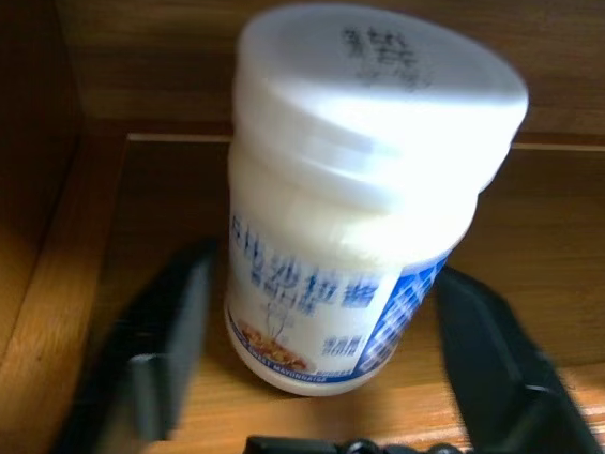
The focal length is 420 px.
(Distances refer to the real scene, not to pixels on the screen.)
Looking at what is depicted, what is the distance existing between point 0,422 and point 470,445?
118mm

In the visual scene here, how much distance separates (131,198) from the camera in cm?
17.8

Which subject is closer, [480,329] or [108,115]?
[480,329]

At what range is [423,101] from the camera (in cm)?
6.9

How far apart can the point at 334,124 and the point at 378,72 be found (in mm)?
16

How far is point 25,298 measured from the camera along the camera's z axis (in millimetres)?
137

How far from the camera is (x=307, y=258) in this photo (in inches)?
3.48

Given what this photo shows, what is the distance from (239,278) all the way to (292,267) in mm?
23

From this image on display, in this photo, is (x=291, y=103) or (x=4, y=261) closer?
(x=291, y=103)

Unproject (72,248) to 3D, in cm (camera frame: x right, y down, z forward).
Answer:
(-8.5, 0.8, 15.4)

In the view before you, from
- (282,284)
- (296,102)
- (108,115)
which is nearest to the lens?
(296,102)

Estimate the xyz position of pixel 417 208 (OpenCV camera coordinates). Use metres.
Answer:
(0.021, -0.003, 0.076)

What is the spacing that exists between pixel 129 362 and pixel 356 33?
0.074 metres

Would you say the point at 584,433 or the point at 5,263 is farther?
the point at 5,263

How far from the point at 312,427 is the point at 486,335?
5.9 centimetres

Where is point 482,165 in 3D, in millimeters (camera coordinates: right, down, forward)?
(32, -11, 74)

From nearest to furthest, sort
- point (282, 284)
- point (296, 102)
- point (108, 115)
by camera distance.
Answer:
1. point (296, 102)
2. point (282, 284)
3. point (108, 115)

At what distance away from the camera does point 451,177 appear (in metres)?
0.073

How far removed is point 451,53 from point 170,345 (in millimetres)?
77

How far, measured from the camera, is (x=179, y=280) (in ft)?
0.305

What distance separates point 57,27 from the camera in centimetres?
17.2

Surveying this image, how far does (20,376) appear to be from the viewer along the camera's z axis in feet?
0.389

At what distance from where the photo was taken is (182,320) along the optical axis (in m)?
0.083
